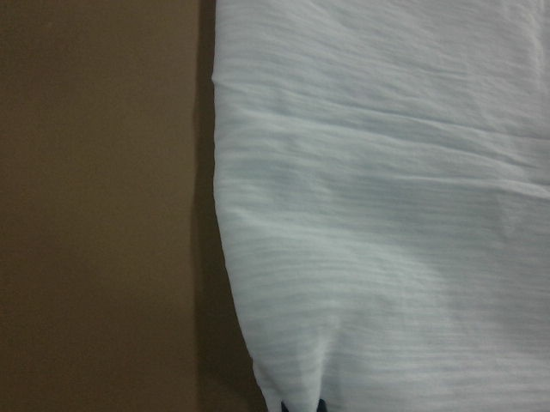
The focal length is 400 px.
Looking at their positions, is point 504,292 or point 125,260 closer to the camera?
point 125,260

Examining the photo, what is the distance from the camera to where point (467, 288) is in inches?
7.37

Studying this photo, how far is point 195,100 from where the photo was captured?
0.167 m

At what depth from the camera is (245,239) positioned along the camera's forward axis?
0.148 m

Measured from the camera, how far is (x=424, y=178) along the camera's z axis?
187 millimetres

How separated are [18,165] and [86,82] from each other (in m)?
0.040

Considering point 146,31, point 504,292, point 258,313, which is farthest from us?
point 504,292

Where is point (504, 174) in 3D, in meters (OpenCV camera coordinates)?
(0.115, -0.017, 0.201)

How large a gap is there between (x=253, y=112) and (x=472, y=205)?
11.5 centimetres

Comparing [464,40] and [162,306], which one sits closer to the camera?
[162,306]

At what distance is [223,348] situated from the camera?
158mm

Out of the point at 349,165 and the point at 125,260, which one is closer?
the point at 125,260

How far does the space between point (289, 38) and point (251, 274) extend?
10.3cm

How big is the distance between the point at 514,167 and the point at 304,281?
13.3cm

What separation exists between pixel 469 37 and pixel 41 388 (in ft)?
0.812

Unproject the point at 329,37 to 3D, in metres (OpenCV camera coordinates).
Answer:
(0.024, -0.077, 0.180)

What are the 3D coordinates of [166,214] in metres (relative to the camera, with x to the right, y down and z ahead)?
(-0.043, 0.002, 0.158)

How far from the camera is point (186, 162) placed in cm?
16.3

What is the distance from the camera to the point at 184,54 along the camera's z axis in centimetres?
16.8

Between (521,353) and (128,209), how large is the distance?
191mm

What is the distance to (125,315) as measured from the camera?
15.0 cm

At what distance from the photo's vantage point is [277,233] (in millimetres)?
150

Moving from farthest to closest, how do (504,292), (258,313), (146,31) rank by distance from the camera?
(504,292), (146,31), (258,313)
